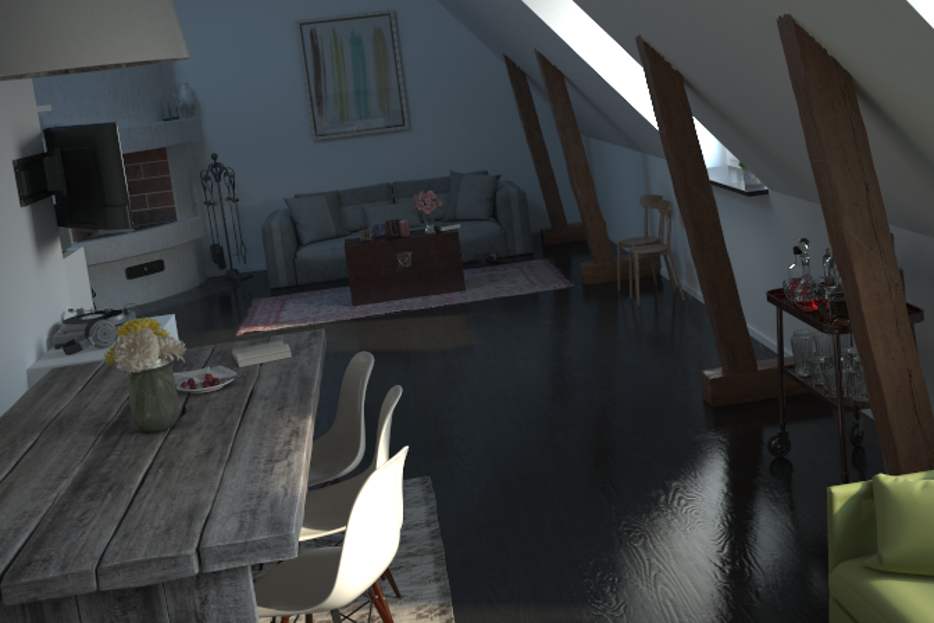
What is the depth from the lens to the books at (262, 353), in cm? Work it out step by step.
Opposite edges: (234, 358), (290, 347)
Real span across the line of sight ≈ 22.6 cm
Span in pixels = √((290 - 234)² + (358 - 347)²) = 57 px
Focal length ≈ 1230 px
Depth = focal length × real span / span in pixels = 1230 × 22.6 / 57 = 487.7 cm
